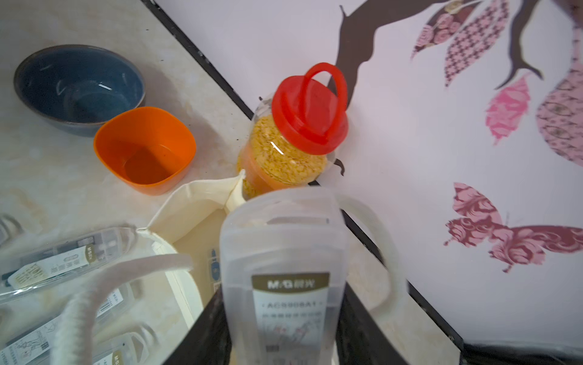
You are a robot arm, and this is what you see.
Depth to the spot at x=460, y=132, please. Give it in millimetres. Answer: About 300 mm.
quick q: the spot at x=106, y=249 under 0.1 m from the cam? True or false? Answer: False.
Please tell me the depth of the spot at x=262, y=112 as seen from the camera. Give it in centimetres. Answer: Looks like 28.4 cm.
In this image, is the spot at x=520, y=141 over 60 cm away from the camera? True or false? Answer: False.
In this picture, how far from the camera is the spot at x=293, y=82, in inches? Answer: 10.3 in.
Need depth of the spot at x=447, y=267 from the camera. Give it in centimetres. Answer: 43.2 cm, roughly.
